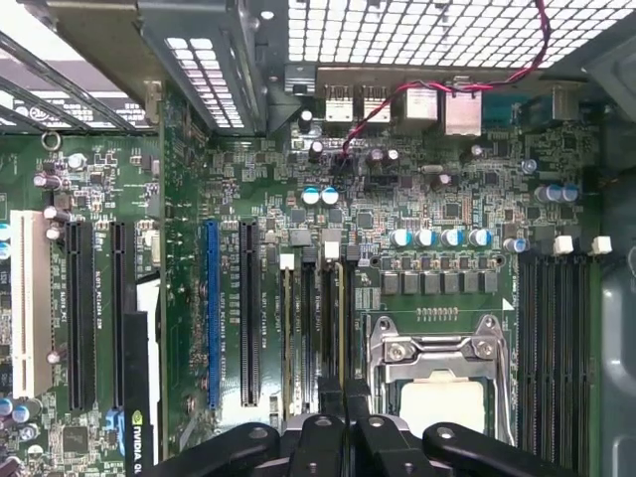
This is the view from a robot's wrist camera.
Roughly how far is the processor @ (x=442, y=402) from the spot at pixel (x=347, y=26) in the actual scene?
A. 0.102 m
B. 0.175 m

B

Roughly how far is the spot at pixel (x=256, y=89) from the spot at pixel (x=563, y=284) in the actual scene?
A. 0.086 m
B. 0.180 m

B

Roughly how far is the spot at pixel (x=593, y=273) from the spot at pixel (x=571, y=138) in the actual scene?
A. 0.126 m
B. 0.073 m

B

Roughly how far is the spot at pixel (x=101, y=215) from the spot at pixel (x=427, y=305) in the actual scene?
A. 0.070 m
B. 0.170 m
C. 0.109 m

B

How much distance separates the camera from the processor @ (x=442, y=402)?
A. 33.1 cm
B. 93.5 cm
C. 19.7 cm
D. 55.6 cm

C

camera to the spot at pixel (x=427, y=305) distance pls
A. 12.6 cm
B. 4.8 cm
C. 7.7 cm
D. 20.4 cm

D

